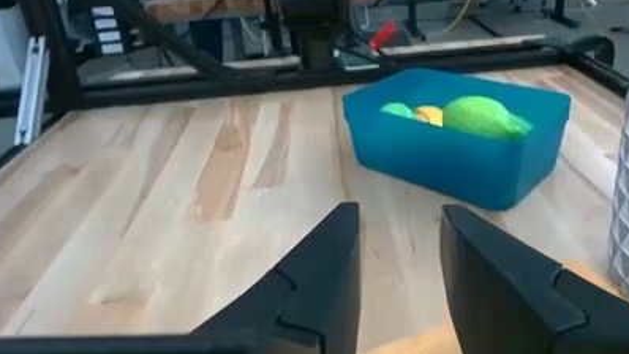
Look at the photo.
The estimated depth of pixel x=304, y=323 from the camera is 6.3cm.
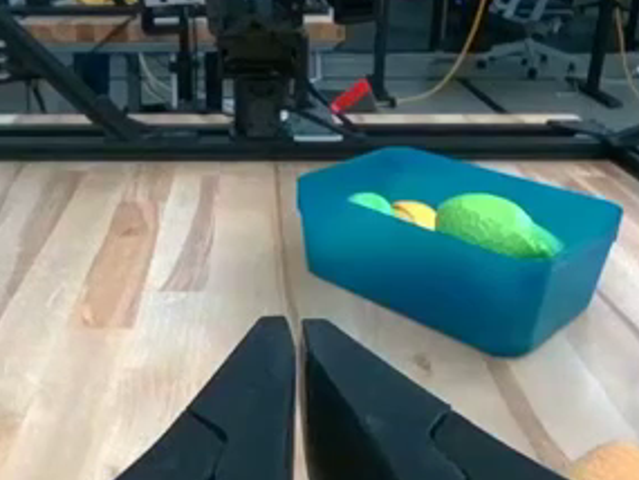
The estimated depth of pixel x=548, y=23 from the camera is 473.6cm.
